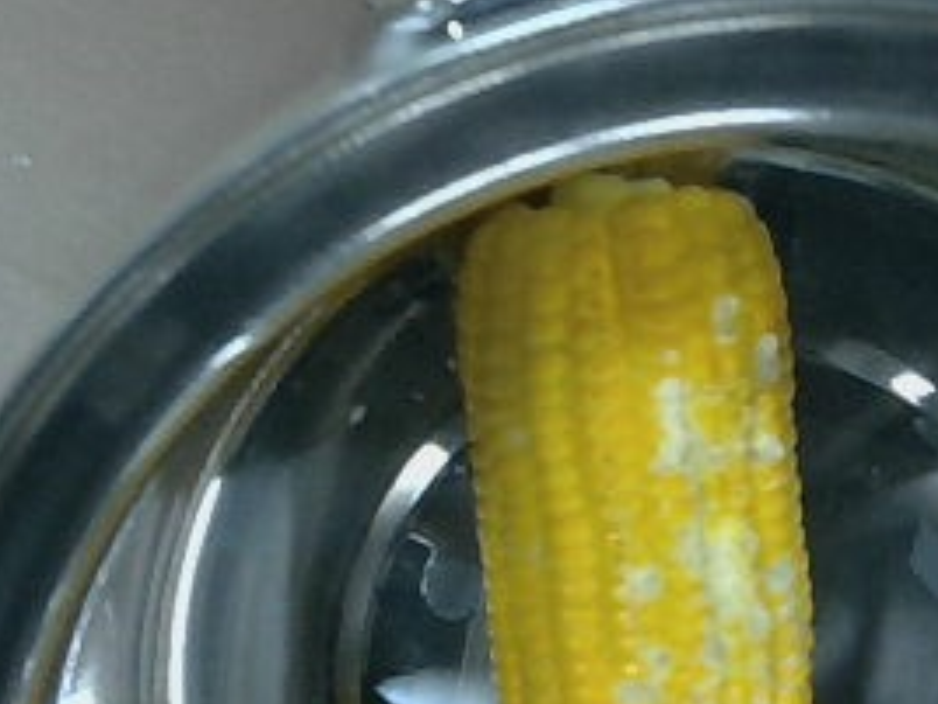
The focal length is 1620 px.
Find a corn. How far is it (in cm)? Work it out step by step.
Pixel: (624, 344)
Edge pixels: (493, 655), (811, 629)
Span in the image = √((811 − 493)² + (655 − 629)²) = 319 px
Actual span ≈ 4.9 cm
Distance from the camera = focal length × actual span ÷ span in the image = 1620 × 4.9 ÷ 319 = 24.9 cm
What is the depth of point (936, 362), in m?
0.29
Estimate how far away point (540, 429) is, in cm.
23.5
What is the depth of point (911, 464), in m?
0.29
